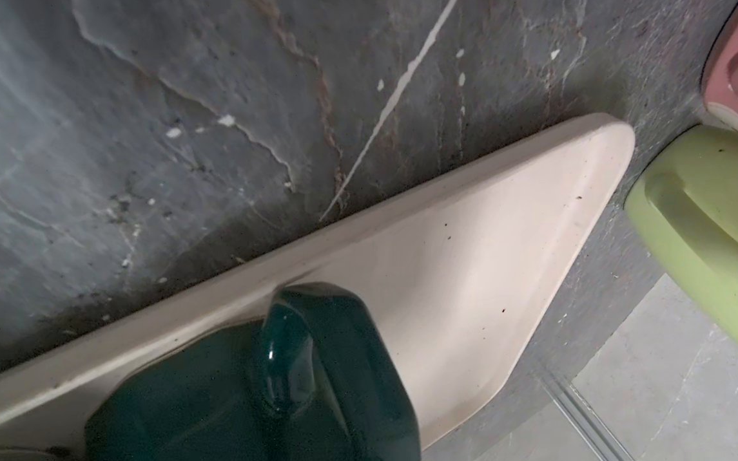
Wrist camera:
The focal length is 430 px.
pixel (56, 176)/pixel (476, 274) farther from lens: Pixel (476, 274)
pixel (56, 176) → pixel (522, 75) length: 0.113 m
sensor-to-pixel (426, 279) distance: 0.169 m
